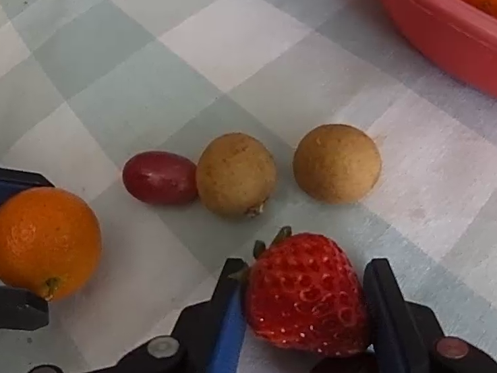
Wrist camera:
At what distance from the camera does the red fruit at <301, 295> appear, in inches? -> Roughly 3.9 inches from the viewpoint.
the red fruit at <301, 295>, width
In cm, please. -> About 3.1 centimeters.
